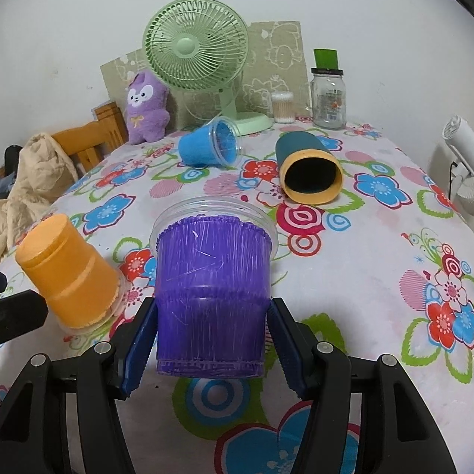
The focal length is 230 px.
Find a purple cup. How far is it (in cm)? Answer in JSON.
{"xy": [214, 253], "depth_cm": 10.0}
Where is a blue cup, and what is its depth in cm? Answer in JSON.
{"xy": [214, 144], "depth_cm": 29.1}
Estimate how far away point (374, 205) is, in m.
0.20
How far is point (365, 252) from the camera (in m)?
0.16
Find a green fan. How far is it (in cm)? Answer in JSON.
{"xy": [197, 56], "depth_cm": 31.3}
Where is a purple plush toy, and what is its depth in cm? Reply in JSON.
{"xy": [147, 117], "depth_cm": 51.9}
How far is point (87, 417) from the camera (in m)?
0.04
